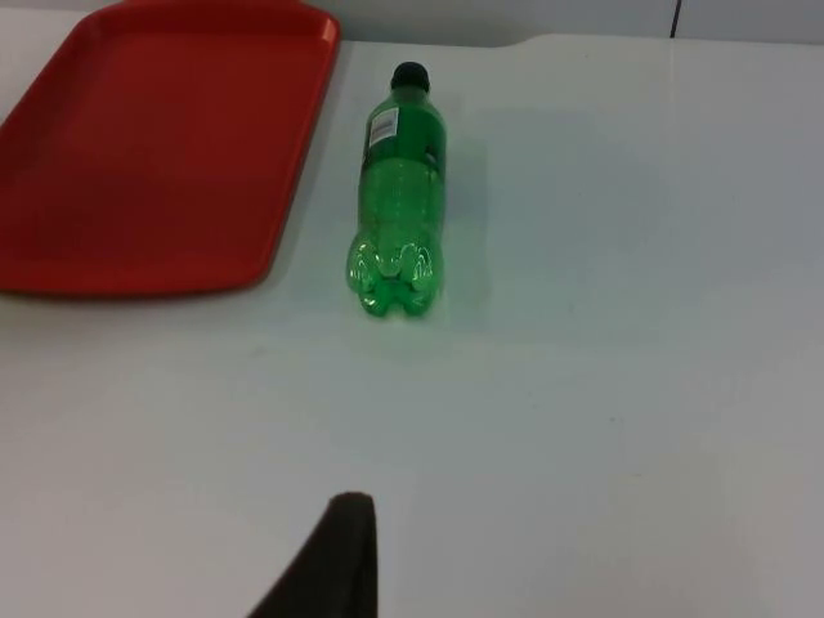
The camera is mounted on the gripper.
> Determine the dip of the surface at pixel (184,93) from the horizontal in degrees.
0
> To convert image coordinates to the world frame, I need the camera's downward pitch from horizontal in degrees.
48
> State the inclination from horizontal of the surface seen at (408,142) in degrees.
15
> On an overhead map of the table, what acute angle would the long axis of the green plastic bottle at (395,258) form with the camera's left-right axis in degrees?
87
